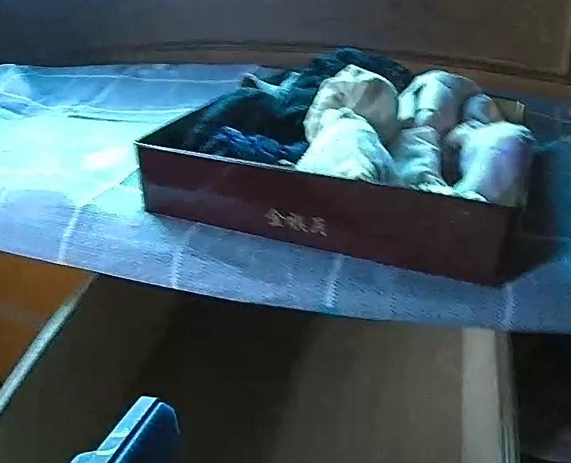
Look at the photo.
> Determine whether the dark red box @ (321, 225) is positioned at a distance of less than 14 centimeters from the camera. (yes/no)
no
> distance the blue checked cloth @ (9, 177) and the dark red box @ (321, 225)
roughly 33.9 centimeters
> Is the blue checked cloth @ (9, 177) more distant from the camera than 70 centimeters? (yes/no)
no
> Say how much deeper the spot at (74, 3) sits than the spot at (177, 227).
roughly 45.2 centimeters
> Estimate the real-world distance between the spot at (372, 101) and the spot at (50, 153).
roughly 34.3 centimeters
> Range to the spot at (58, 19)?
roughly 83.1 centimeters
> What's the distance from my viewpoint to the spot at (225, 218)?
roughly 34.5 centimeters
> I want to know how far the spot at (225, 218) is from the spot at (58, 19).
roughly 74.9 centimeters
